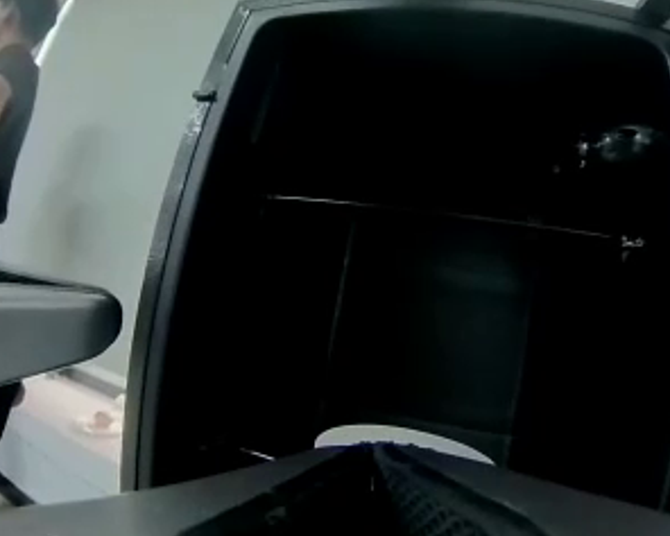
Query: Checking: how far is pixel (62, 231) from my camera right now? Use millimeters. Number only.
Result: 1068
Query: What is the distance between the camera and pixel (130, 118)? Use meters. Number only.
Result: 1.091
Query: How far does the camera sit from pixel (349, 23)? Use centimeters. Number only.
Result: 24.1
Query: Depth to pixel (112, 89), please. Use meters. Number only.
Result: 1.164
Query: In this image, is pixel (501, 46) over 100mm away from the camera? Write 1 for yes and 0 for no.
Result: 1
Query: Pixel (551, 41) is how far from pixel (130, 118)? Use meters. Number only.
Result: 1.317
